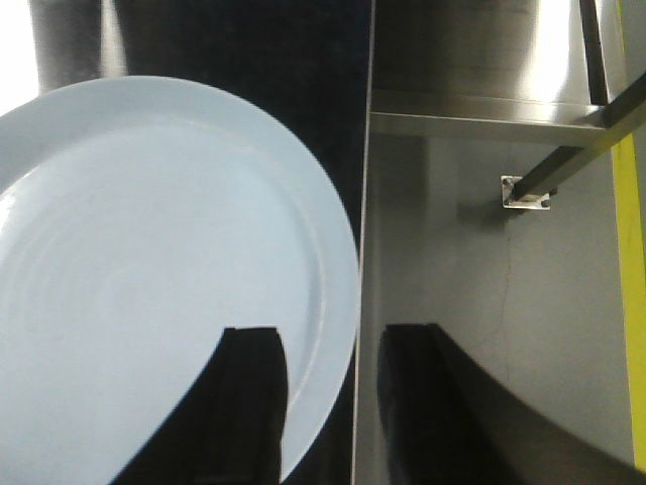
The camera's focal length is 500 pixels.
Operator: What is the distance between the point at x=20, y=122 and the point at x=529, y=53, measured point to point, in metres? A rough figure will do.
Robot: Approx. 0.76 metres.
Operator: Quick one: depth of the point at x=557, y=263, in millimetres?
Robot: Approx. 1098 millimetres.
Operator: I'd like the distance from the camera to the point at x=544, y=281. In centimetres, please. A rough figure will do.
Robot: Approx. 108 centimetres.
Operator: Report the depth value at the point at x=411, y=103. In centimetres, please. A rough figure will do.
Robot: Approx. 72 centimetres.
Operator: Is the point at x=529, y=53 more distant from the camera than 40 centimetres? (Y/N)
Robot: Y.
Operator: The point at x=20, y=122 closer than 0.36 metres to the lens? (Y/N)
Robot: Y.
